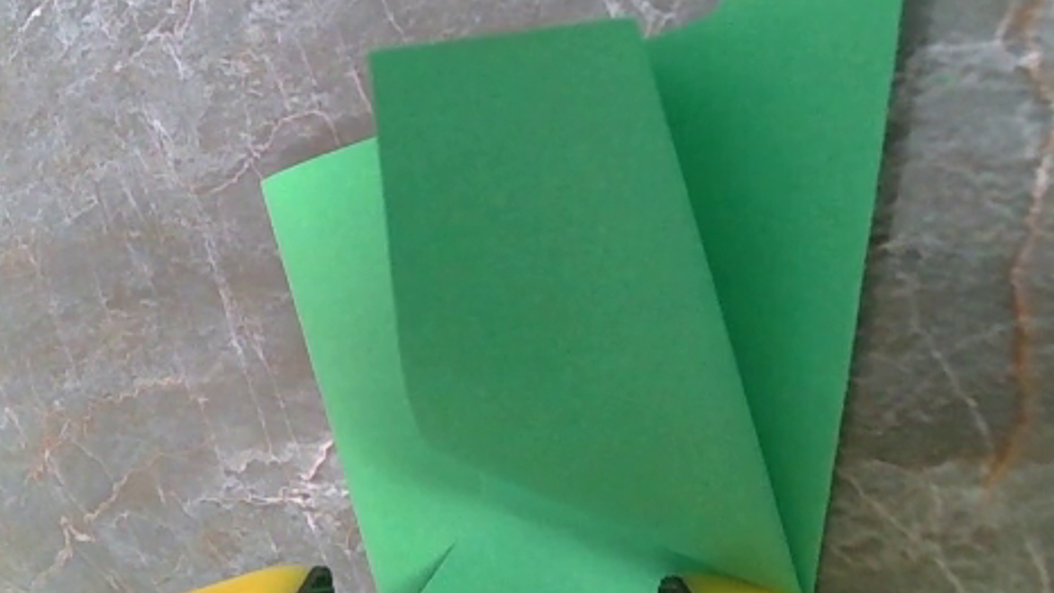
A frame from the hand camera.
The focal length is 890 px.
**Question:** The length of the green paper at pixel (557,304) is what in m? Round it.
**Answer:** That's around 0.05 m.

